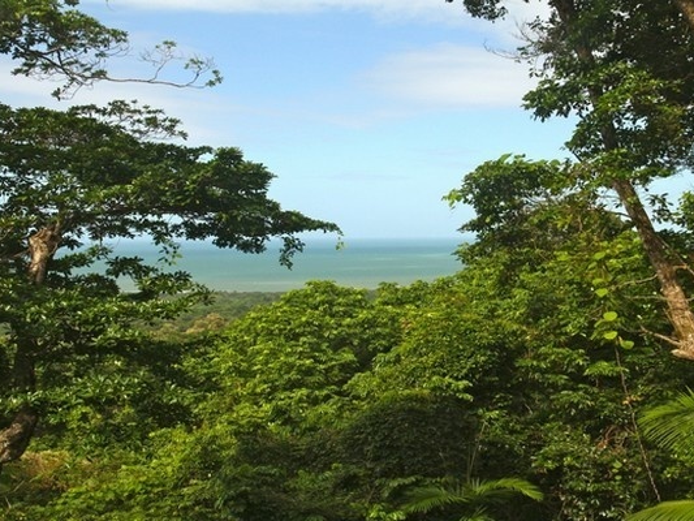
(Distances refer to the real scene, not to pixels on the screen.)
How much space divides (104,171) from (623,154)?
647 cm

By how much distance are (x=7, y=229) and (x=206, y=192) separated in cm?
215

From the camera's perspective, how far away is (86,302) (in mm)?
7417

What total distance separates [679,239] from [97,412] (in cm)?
862

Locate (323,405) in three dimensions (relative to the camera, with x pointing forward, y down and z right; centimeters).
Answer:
(1479, 313, -50)

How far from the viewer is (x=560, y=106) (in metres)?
9.31

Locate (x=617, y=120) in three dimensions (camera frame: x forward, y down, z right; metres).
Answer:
(9.76, -2.03, 3.92)

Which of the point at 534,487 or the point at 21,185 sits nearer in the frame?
the point at 21,185

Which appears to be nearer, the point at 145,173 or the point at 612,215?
the point at 145,173

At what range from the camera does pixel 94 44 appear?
8411 mm

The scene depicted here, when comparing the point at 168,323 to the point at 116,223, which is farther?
the point at 168,323

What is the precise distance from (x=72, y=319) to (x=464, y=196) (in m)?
5.64

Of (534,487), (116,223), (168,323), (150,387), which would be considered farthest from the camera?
(168,323)

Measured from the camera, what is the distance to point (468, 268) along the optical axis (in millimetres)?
18604

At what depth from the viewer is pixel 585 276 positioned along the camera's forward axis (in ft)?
32.8

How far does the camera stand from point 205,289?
8.15 metres

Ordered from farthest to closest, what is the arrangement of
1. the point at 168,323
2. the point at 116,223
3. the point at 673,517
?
the point at 168,323, the point at 116,223, the point at 673,517

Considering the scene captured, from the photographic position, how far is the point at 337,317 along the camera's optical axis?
20.1 meters

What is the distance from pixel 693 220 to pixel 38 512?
10.5 metres

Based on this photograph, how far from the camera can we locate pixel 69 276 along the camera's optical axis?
9.16m

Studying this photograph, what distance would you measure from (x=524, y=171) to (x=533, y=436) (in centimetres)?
498

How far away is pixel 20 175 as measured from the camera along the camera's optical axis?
856 cm

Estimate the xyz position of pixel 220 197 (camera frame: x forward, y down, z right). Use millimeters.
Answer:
(8398, -766, -1527)
